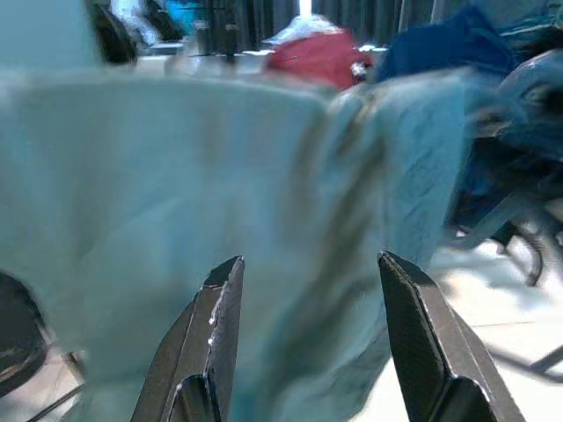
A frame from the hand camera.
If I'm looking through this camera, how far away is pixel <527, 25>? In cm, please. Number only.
86.0
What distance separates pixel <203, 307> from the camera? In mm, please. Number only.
80
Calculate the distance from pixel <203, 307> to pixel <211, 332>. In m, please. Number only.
0.007
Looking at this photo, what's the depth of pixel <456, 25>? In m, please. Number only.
0.878
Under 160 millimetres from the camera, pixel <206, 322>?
yep
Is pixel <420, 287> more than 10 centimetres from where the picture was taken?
nope
